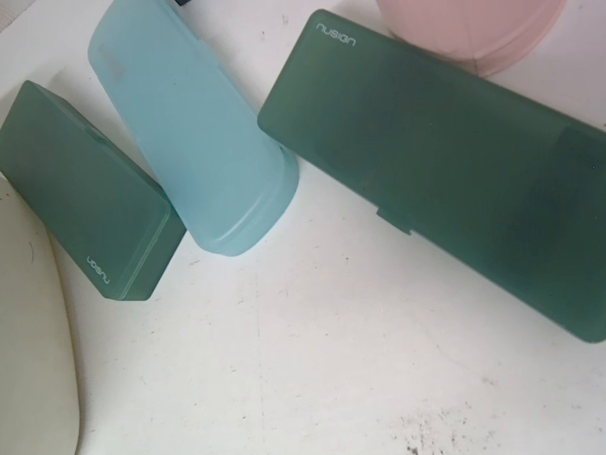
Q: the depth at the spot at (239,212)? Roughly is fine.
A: 233 millimeters
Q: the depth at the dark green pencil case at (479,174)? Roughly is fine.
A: 163 millimeters
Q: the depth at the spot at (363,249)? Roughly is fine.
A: 208 millimeters
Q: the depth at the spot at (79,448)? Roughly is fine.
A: 283 millimeters
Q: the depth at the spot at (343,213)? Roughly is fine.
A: 219 millimeters
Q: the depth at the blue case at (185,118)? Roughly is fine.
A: 270 millimeters
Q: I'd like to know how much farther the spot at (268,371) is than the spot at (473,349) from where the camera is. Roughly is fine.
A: 53 millimeters
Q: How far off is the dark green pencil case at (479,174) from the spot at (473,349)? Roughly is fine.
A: 73 millimeters
